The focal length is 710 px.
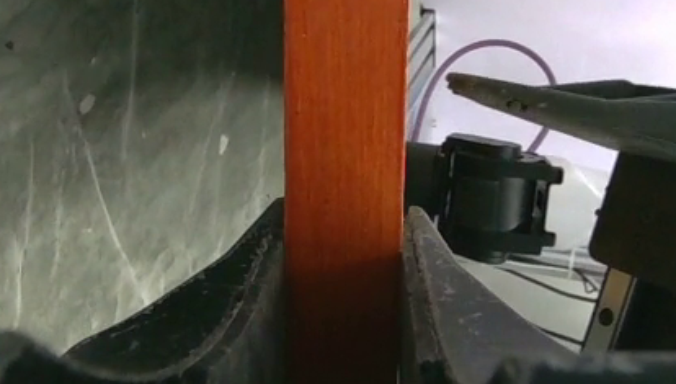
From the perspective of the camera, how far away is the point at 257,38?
374 millimetres

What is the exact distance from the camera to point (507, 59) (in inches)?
30.95

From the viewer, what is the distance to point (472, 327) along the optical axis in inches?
3.30

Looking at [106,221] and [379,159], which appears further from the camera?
[106,221]

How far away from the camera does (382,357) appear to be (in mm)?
122

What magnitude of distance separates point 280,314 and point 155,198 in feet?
0.664

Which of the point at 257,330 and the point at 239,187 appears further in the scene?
the point at 239,187

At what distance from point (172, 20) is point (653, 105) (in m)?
0.200

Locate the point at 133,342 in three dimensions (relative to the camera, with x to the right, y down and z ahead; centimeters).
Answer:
(-2.2, 1.6, 7.9)

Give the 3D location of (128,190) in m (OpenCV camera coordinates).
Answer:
(-0.083, -0.001, 0.286)

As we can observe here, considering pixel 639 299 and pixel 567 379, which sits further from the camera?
pixel 639 299

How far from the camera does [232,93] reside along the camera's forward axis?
35.7 cm

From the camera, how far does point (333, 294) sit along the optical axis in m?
0.120

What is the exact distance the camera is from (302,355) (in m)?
0.123

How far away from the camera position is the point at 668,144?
0.564 feet

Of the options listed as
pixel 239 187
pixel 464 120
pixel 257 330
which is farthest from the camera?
pixel 464 120

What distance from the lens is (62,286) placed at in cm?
25.7

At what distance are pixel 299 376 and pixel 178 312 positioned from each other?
4.0 centimetres

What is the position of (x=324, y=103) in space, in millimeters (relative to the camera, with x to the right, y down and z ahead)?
(-2, -14, 112)

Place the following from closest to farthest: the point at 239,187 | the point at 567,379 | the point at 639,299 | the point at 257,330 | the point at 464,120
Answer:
1. the point at 567,379
2. the point at 257,330
3. the point at 639,299
4. the point at 239,187
5. the point at 464,120

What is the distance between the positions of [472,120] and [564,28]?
0.466 feet

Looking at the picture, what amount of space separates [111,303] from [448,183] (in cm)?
29.9

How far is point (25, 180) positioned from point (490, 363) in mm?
197
